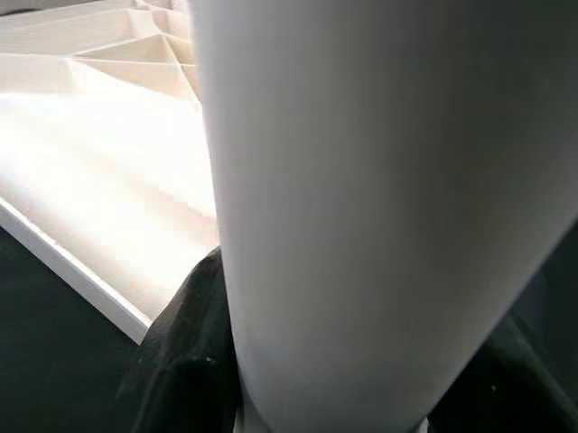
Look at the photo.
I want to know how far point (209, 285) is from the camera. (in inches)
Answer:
About 2.6 in from the camera.
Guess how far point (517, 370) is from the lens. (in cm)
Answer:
Estimated at 5.7 cm.
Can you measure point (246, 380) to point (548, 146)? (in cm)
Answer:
Looks like 5.6 cm.
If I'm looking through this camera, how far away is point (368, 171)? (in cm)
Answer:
4.5 cm or so.
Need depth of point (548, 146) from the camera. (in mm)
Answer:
I'd say 43 mm.
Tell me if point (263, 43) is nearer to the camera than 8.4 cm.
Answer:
Yes
